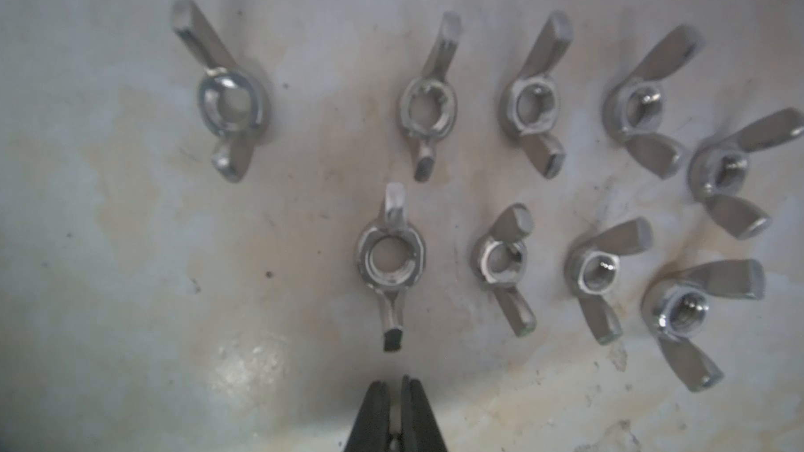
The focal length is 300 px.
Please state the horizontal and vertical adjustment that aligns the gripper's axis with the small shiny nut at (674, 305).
right by 88 millimetres / up by 17 millimetres
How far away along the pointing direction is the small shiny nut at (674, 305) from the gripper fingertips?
roughly 15 millimetres
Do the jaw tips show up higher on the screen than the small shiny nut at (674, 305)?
no
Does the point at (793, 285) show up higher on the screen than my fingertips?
yes
